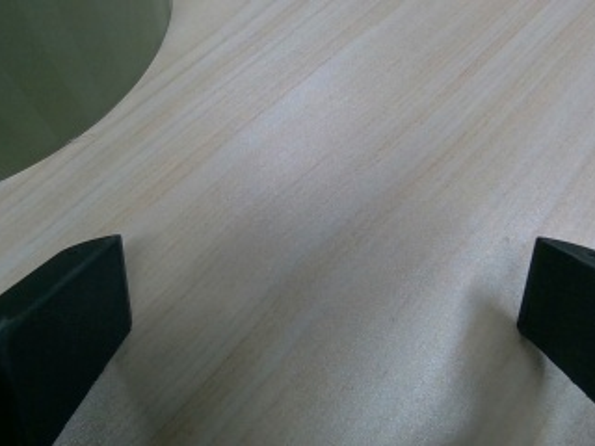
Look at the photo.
Query: Give me the range from the camera to the spot at x=396, y=77. Report lengths in millimeters. Reply in plain English.
Result: From where the picture was taken, the spot at x=396, y=77 is about 135 millimetres away.
Query: Give me the range from the camera to the spot at x=521, y=253. Report lengths in millimeters. Reply in plain English.
Result: From where the picture was taken, the spot at x=521, y=253 is about 108 millimetres away.
Query: Give me the range from the camera to the spot at x=281, y=77. Report lengths in millimeters. Reply in plain English.
Result: From where the picture was taken, the spot at x=281, y=77 is about 134 millimetres away.
Query: Give me the range from the camera to the spot at x=281, y=341. Report lengths in millimeters. Reply in plain English.
Result: From where the picture was taken, the spot at x=281, y=341 is about 96 millimetres away.
Query: Give me the range from the camera to the spot at x=155, y=249. Report lengths in millimeters. Reply in plain English.
Result: From where the picture was taken, the spot at x=155, y=249 is about 106 millimetres away.
Query: Give me the range from the camera to the spot at x=538, y=65. Report lengths in millimeters. Reply in plain English.
Result: From where the picture was taken, the spot at x=538, y=65 is about 138 millimetres away.
Query: need distance the spot at x=521, y=253 to the spot at x=396, y=77
Report lengths in millimeters. Reply in plain English.
Result: As the crow flies, the spot at x=521, y=253 to the spot at x=396, y=77 is 68 millimetres.
